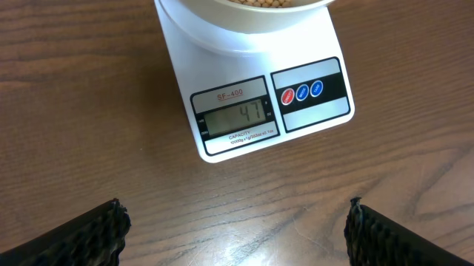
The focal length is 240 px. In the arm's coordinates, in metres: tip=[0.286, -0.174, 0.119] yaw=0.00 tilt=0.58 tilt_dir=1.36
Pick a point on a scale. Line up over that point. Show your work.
Scale: at (264, 81)
Spot straight below the gripper: (218, 185)
Gap right in the picture: about 0.037 m
Gap up in the picture: about 0.092 m
Picture right, in the arm's axes = (cos(yaw), sin(yaw)) = (cos(0.00), sin(0.00)) = (1.000, 0.000)
Picture up, in the arm's axes = (-sin(yaw), cos(yaw)) = (0.000, 1.000)
Move = gap right * picture right + gap up * picture up = 0.037 * (1.000, 0.000) + 0.092 * (0.000, 1.000) = (0.037, 0.092) m
Goal = tip + move = (0.286, -0.174) + (0.037, 0.092) = (0.323, -0.082) m
Length of the move = sqrt(0.037^2 + 0.092^2) = 0.099 m
Lined up to begin with (within 0.02 m)? 0.099 >= 0.02, so no
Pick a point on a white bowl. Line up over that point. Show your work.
White bowl: at (242, 18)
Spot straight below the gripper: (218, 185)
Gap right in the picture: about 0.007 m
Gap up in the picture: about 0.106 m
Picture right, in the arm's axes = (cos(yaw), sin(yaw)) = (cos(0.00), sin(0.00)) = (1.000, 0.000)
Picture up, in the arm's axes = (-sin(yaw), cos(yaw)) = (0.000, 1.000)
Move = gap right * picture right + gap up * picture up = 0.007 * (1.000, 0.000) + 0.106 * (0.000, 1.000) = (0.007, 0.106) m
Goal = tip + move = (0.286, -0.174) + (0.007, 0.106) = (0.293, -0.068) m
Length of the move = sqrt(0.007^2 + 0.106^2) = 0.106 m
Lined up to begin with (within 0.02 m)? 0.106 >= 0.02, so no
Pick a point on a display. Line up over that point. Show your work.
Display: at (244, 114)
Spot straight below the gripper: (218, 185)
Gap right in the picture: about 0.020 m
Gap up in the picture: about 0.063 m
Picture right, in the arm's axes = (cos(yaw), sin(yaw)) = (cos(0.00), sin(0.00)) = (1.000, 0.000)
Picture up, in the arm's axes = (-sin(yaw), cos(yaw)) = (0.000, 1.000)
Move = gap right * picture right + gap up * picture up = 0.020 * (1.000, 0.000) + 0.063 * (0.000, 1.000) = (0.020, 0.063) m
Goal = tip + move = (0.286, -0.174) + (0.020, 0.063) = (0.306, -0.111) m
Length of the move = sqrt(0.020^2 + 0.063^2) = 0.066 m
Lined up to begin with (within 0.02 m)? 0.066 >= 0.02, so no
